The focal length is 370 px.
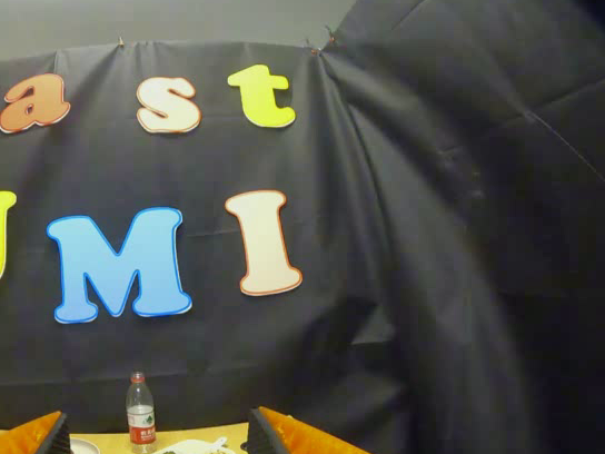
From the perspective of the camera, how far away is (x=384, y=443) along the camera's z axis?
31.74 inches

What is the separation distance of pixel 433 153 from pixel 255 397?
2.666 feet

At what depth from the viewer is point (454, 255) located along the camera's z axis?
30.45 inches

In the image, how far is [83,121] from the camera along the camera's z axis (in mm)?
848

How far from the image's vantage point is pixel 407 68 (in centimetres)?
83.9

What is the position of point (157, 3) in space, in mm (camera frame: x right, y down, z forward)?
(-746, -1775, 1885)

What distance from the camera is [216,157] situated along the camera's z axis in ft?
3.142

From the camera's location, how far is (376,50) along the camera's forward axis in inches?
36.94

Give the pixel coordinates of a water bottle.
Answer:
(140, 414)

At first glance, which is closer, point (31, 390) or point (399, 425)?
point (31, 390)

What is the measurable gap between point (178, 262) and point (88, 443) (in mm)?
552

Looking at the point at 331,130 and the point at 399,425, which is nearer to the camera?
the point at 399,425

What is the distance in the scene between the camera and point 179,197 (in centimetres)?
88.7

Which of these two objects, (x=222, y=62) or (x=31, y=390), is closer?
(x=31, y=390)

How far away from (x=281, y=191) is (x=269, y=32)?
79.89 inches

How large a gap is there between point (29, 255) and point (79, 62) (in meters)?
0.757

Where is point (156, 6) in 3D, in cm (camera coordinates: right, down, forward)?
(-76.3, -177.1, 190.6)

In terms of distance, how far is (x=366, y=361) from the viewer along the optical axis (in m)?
0.893
